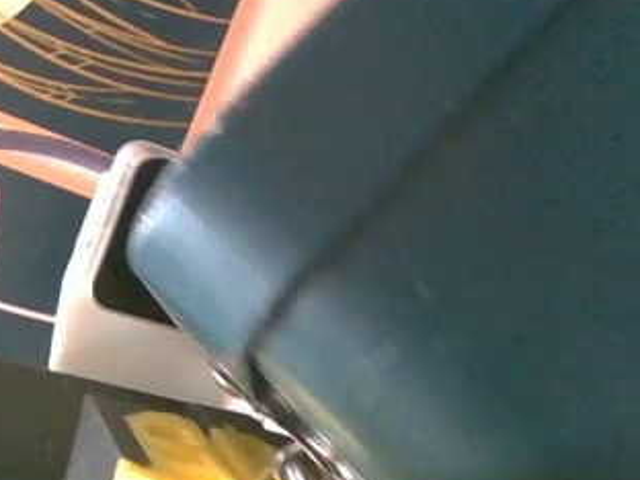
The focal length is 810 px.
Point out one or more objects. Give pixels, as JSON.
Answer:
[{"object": "padlock", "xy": [292, 474]}]

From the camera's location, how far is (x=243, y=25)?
2.466 ft

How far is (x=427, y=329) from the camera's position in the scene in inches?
3.11

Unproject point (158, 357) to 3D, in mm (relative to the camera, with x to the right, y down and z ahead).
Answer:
(-42, 30, 207)

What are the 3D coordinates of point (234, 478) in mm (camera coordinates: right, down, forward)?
(-17, 46, 156)

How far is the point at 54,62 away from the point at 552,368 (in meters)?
0.70

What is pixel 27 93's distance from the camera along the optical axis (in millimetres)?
705

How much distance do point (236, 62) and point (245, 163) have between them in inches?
27.32

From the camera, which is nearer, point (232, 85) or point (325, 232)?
point (325, 232)

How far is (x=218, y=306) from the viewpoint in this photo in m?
0.08

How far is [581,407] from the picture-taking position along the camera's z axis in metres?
0.08

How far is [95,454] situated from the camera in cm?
15.7

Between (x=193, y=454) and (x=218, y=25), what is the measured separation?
25.08 inches

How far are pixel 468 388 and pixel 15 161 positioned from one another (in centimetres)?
69.1

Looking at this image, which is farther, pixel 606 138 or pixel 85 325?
pixel 85 325

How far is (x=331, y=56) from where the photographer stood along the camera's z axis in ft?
0.26

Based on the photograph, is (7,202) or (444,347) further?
(7,202)

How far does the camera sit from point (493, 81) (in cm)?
8.0
